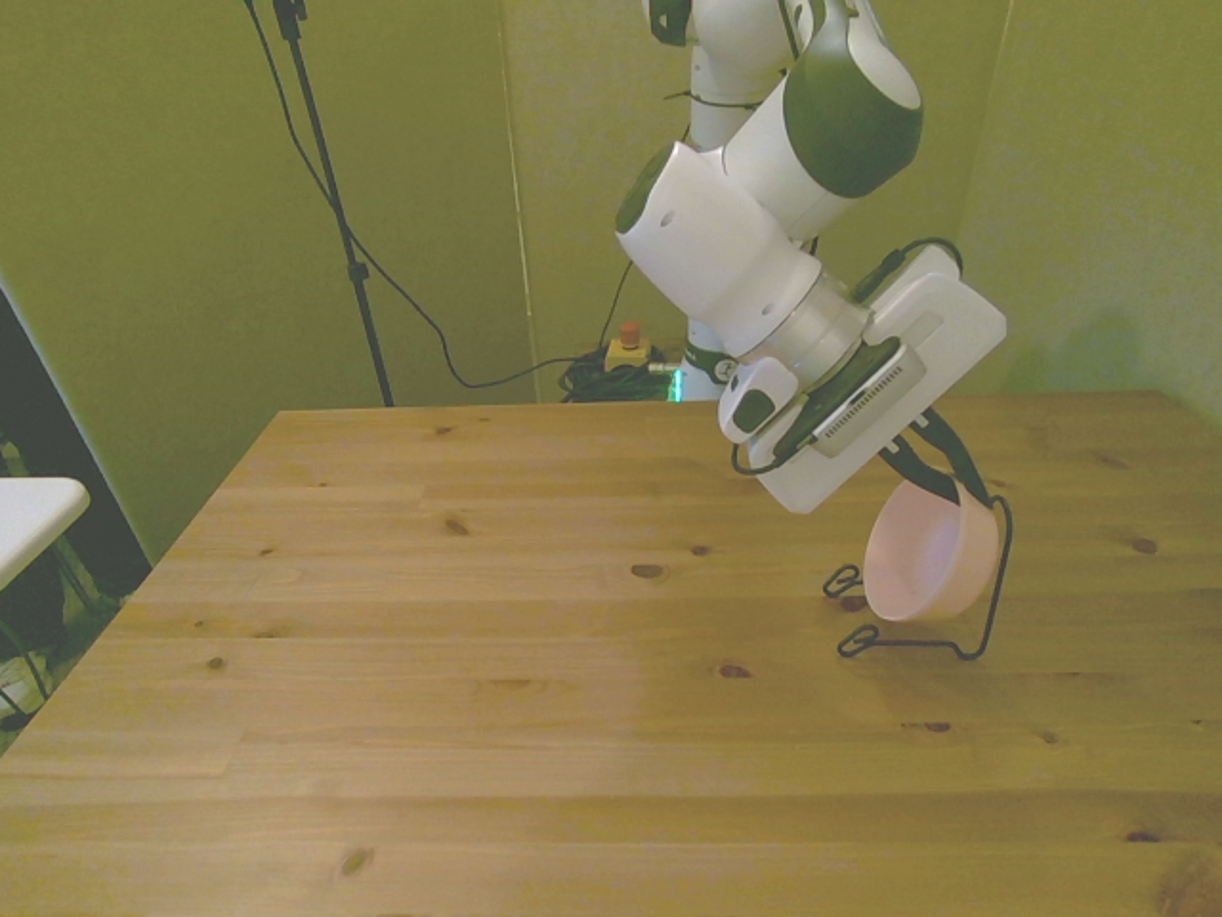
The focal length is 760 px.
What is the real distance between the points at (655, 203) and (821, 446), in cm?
20.7
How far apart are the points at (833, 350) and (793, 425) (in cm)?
6.5
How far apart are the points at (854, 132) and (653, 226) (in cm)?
13.3
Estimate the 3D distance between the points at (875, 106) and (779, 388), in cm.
18.1
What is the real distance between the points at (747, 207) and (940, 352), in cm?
16.4
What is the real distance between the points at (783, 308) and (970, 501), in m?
0.211
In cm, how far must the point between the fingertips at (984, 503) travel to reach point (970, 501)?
1.9
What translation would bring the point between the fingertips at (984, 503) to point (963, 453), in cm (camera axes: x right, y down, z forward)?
-2.7, -3.7, -2.4
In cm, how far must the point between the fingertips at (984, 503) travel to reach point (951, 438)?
6.6
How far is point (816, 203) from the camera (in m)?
0.508
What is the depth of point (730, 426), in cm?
53.4
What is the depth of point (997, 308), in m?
0.498
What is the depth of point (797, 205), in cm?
51.2
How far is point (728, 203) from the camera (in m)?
0.481
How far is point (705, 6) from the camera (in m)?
0.643
